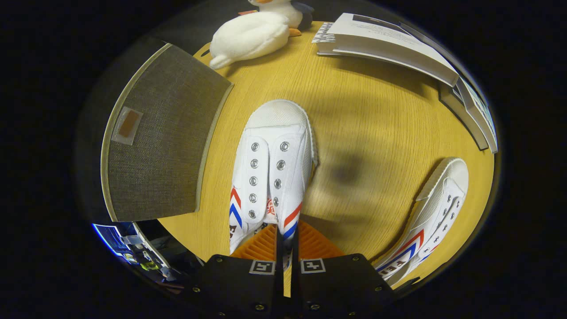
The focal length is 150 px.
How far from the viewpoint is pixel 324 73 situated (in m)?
0.177

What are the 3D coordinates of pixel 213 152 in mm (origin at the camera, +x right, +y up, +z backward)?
(-119, 23, -211)

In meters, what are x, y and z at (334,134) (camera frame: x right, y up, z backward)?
(0.057, 0.044, -0.167)

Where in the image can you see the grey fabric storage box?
(164,137)

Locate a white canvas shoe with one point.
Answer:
(272, 164)

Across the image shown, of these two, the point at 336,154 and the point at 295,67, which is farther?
the point at 295,67

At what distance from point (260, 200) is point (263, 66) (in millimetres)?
258

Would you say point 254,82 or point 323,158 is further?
point 254,82

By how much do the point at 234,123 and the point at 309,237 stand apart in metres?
0.201

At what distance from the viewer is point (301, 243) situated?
97mm

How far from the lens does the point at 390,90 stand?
149 millimetres

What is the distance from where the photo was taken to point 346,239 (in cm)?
14.9

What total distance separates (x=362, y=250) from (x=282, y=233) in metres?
0.122

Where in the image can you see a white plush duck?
[252,35]

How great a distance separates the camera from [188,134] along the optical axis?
166 millimetres

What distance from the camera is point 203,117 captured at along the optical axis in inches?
7.28

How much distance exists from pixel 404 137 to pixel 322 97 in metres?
0.127

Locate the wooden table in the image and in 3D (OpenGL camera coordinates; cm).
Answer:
[376, 133], at (11.0, 4.6, -15.3)

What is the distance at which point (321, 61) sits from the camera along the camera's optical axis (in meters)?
0.180

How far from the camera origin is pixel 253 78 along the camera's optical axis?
0.208 m
